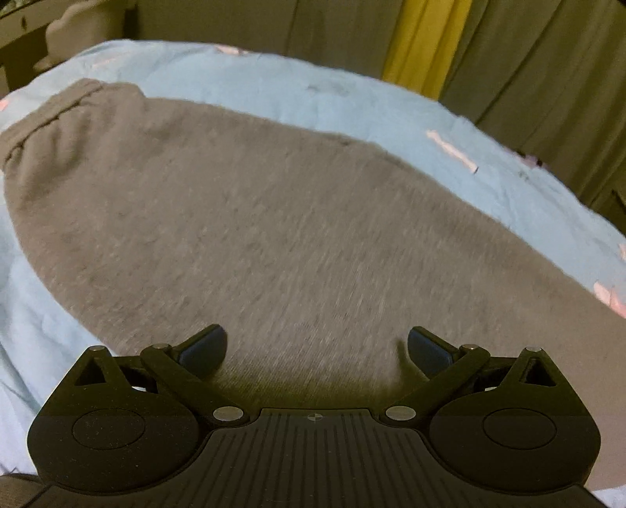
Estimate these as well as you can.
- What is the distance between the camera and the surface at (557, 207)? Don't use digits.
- thirty-nine centimetres
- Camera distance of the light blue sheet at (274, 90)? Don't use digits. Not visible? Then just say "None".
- thirty-five centimetres
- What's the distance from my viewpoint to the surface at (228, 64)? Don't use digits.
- thirty-eight centimetres
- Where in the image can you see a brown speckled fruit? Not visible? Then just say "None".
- None
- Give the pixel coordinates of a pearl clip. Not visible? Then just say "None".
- None
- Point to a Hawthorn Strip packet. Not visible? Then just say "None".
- None
